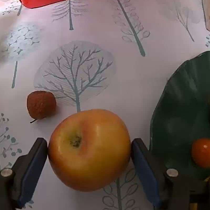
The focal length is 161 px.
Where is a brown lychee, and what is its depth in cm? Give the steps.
Pixel: (41, 105)
Edge pixels: (38, 90), (44, 118)
Span in pixels = √((44 - 38)² + (118 - 90)²) = 29 px
Real span ≈ 2.8 cm
Distance from the camera = focal length · real span / span in pixels = 161 · 2.8 / 29 = 15.5 cm
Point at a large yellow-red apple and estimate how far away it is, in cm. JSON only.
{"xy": [89, 149], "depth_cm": 9.8}
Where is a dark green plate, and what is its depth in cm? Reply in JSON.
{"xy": [180, 102], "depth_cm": 14.4}
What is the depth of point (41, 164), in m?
0.098
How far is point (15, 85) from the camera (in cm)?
19.0
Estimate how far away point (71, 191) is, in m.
0.139
